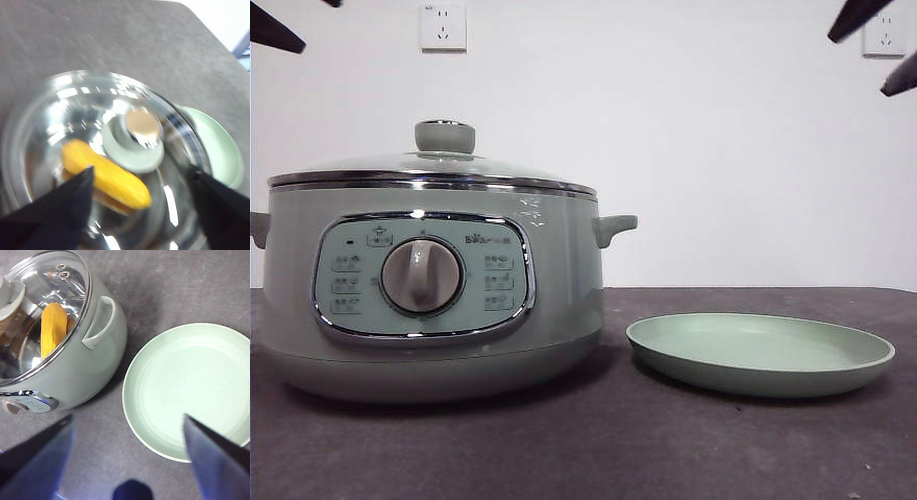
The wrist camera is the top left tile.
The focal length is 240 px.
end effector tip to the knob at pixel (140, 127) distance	11.1 cm.
